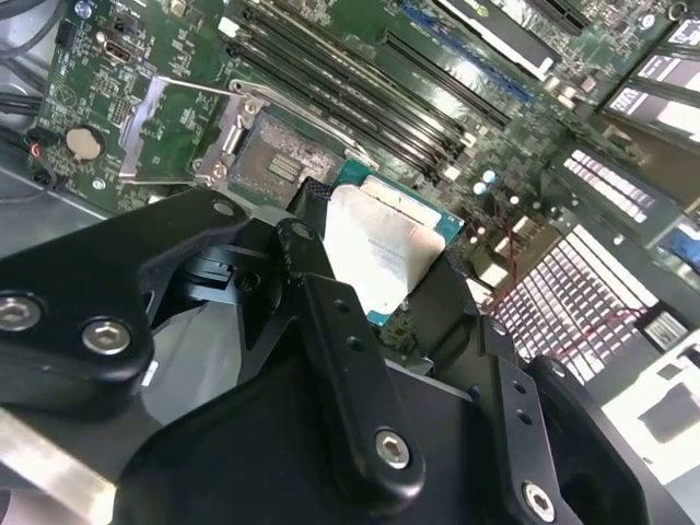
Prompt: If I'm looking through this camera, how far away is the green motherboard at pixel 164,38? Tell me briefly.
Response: Close to 24 centimeters.

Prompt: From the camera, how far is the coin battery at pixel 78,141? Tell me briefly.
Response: It's 26 centimeters away.

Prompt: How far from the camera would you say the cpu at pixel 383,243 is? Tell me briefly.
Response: Around 15 centimeters.

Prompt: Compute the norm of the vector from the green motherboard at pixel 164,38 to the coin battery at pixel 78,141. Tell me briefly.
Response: Around 8 centimeters.

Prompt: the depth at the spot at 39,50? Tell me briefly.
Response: I'd estimate 26 centimeters.

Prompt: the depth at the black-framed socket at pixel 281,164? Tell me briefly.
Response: Maybe 28 centimeters.

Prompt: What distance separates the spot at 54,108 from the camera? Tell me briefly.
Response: Close to 26 centimeters.

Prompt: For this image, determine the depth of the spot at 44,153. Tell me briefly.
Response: 27 centimeters, roughly.

